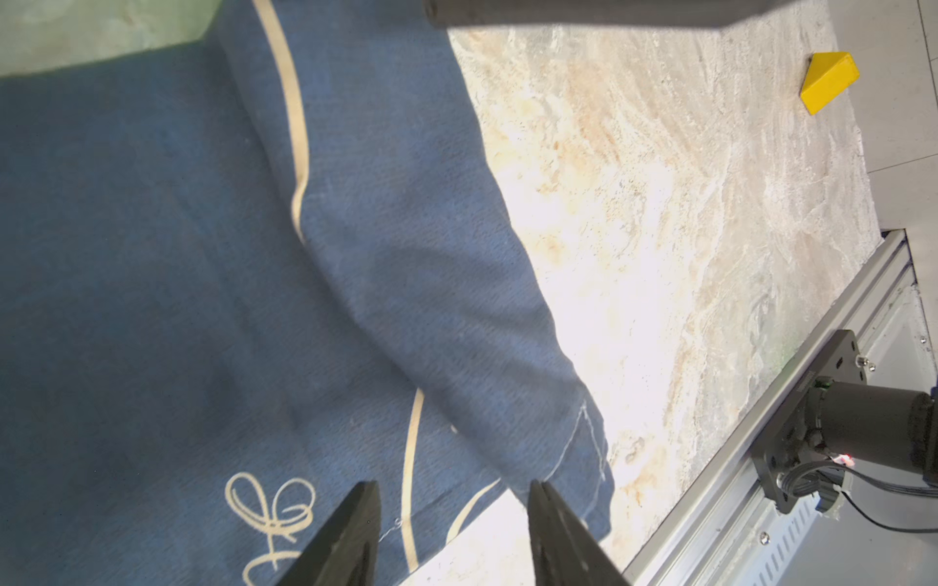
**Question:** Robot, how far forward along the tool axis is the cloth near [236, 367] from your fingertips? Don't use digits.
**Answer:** Forty-seven millimetres

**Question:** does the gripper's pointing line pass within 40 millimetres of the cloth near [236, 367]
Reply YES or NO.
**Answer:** NO

